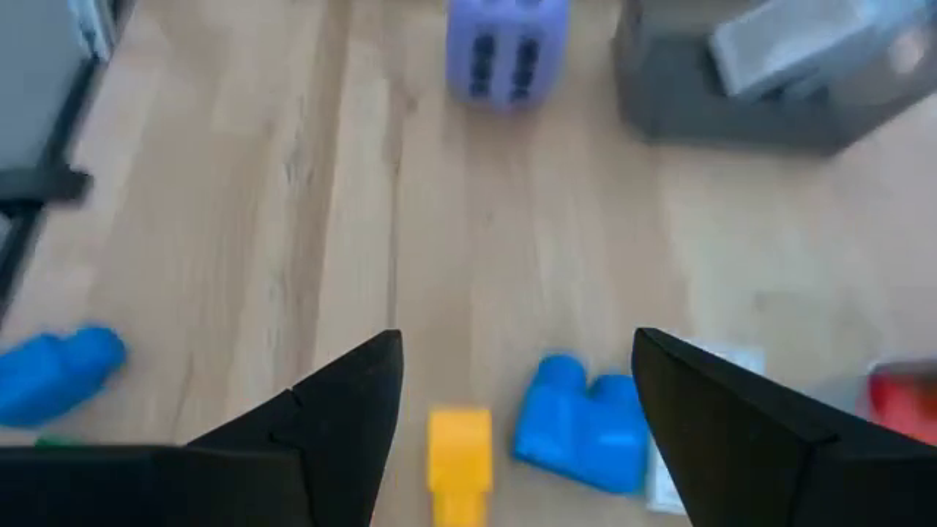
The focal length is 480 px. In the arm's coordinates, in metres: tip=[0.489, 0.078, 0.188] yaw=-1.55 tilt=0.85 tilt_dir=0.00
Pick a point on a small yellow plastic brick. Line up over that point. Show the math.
Small yellow plastic brick: at (460, 425)
Spot straight below the gripper: (485, 438)
Error right in the image ≈ -0.012 m
Error up in the image ≈ 0.006 m
Image right, in the arm's axes = (cos(yaw), sin(yaw)) = (cos(-1.55), sin(-1.55)) = (0.021, -1.000)
Image up, in the arm's axes = (-sin(yaw), cos(yaw)) = (1.000, 0.021)
Move = error right * image right + error up * image up = -0.012 * (0.021, -1.000) + 0.006 * (1.000, 0.021) = (0.006, 0.012) m
Target = tip + move = (0.489, 0.078) + (0.006, 0.012) = (0.495, 0.090) m
Distance to move = sqrt(0.006^2 + 0.012^2) = 0.013 m
Lined up before moving (within 0.02 m)? 0.013 < 0.02, so yes
